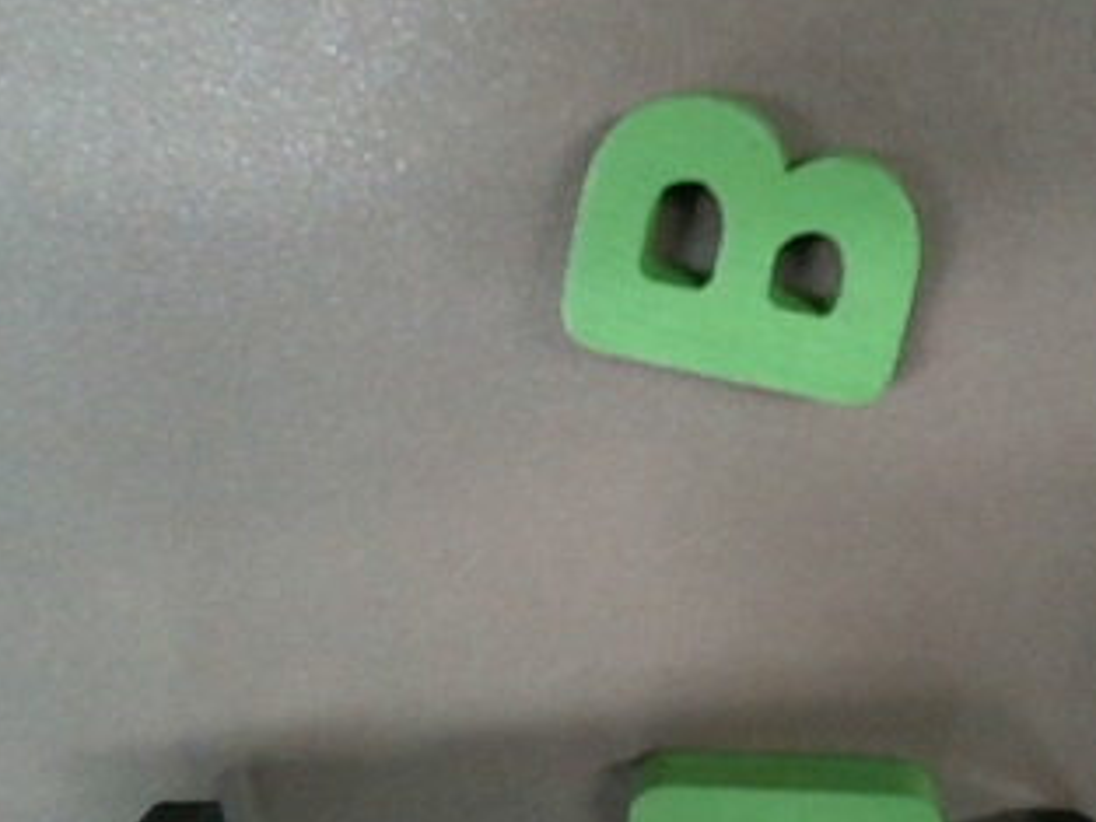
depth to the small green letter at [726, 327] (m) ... 0.124
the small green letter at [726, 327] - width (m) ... 0.031
